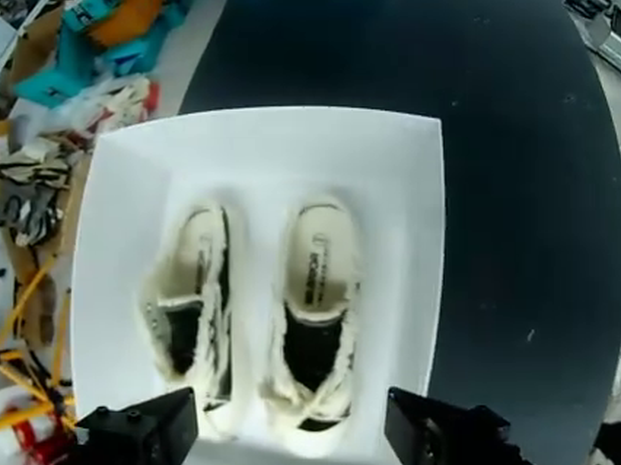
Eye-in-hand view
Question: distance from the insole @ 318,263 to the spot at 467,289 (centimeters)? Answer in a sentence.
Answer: As the crow flies, the insole @ 318,263 to the spot at 467,289 is 17 centimeters.

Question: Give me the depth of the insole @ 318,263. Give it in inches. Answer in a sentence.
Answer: In camera coordinates, the insole @ 318,263 has a depth of 12 inches.

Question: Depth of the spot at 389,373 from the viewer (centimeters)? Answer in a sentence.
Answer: In this image, the depth of the spot at 389,373 is roughly 29 centimeters.

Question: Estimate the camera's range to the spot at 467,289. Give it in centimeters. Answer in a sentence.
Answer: The range from the camera to the spot at 467,289 is 30 centimeters.

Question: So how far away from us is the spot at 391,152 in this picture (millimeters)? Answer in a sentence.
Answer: The distance from the camera to the spot at 391,152 is 260 millimeters.

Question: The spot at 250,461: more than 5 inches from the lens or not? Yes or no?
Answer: yes

